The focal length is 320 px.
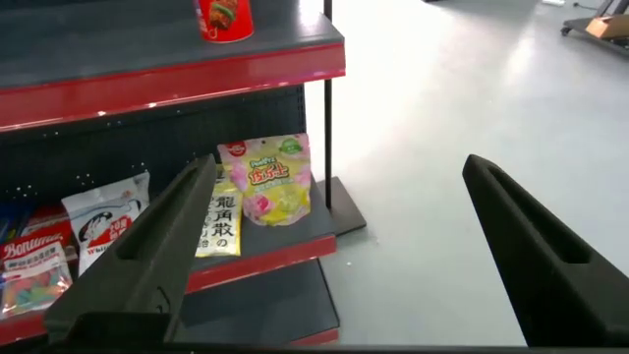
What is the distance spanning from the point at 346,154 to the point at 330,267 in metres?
0.649

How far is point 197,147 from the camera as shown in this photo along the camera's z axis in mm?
801

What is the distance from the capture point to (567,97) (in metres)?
2.018

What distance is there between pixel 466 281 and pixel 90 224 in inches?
45.62

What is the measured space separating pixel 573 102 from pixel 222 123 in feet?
7.215

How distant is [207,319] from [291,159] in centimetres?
64.3

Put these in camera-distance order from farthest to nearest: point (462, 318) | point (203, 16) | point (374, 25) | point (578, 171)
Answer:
point (374, 25) → point (578, 171) → point (462, 318) → point (203, 16)

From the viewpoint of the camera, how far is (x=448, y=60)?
2.349 m

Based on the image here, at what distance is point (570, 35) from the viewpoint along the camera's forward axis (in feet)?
8.714

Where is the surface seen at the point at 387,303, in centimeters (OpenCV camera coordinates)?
(24.9, 43.5, 110.7)

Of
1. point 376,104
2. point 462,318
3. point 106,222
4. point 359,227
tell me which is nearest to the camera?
point 106,222

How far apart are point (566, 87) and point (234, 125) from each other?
2.297 metres

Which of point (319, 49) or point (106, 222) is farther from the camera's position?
point (106, 222)

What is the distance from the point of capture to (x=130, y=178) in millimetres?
800

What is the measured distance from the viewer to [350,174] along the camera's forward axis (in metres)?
1.559

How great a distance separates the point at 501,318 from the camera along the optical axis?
1.071 metres

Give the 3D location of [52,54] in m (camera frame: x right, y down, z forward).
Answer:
(-0.305, -0.142, 0.373)

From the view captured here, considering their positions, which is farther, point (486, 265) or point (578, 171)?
point (578, 171)

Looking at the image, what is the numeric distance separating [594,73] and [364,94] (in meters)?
1.634

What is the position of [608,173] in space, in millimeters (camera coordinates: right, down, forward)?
(1415, -15, 1556)

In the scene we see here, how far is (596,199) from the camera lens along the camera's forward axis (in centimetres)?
144.5

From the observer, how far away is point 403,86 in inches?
82.70

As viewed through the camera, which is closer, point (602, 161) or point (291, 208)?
point (291, 208)
